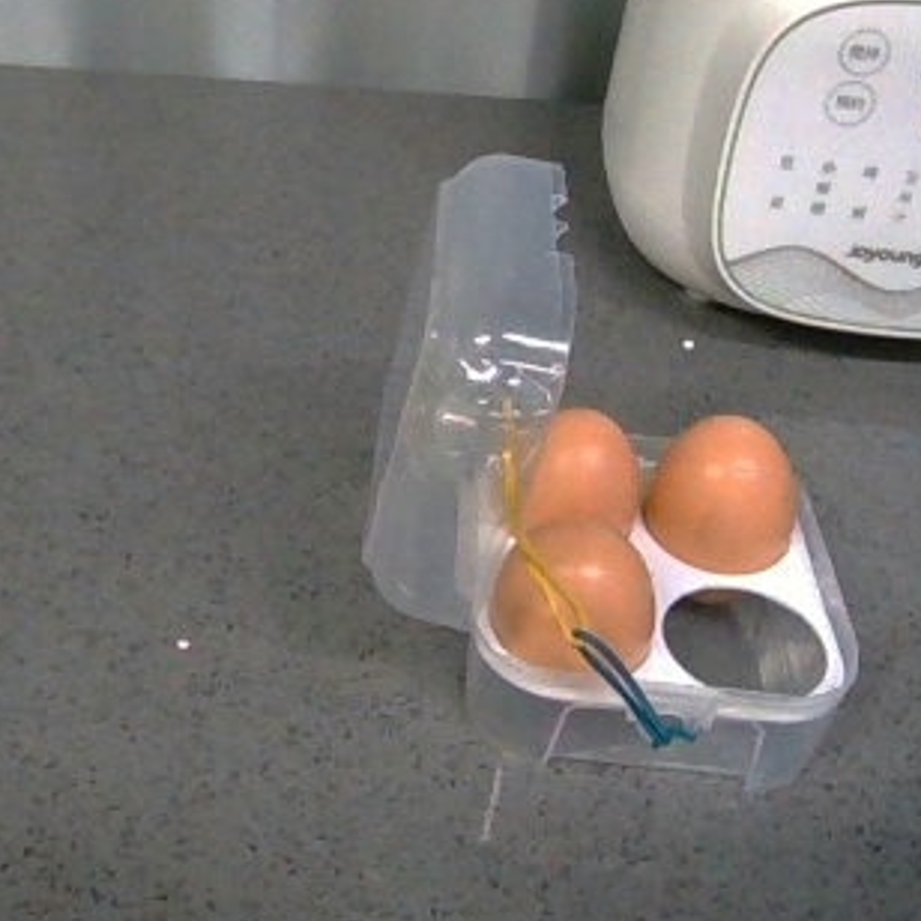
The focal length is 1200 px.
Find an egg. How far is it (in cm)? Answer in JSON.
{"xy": [722, 506], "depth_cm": 32.1}
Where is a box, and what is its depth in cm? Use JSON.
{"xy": [749, 671], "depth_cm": 31.5}
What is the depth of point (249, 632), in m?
0.343
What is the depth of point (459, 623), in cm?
30.4
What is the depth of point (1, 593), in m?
0.354
